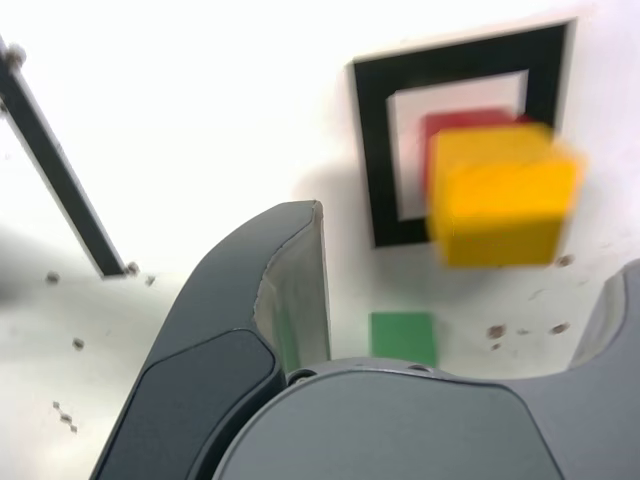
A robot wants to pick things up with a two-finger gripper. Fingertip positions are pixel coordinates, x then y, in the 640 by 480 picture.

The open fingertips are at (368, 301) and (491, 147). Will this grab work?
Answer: No

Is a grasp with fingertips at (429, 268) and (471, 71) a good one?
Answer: Yes

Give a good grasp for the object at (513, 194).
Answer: [[373, 191], [599, 181]]

